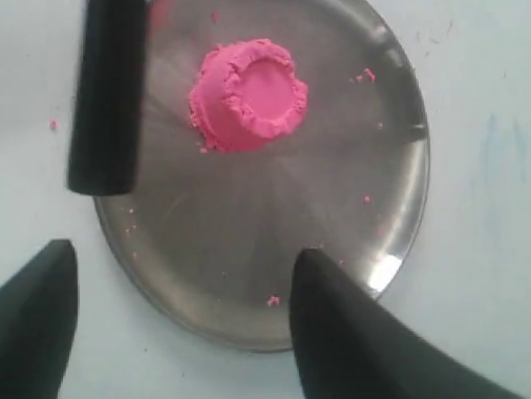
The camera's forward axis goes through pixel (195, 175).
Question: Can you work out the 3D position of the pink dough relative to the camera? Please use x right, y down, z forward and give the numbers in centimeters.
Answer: (3.4, -4.8, 34.2)

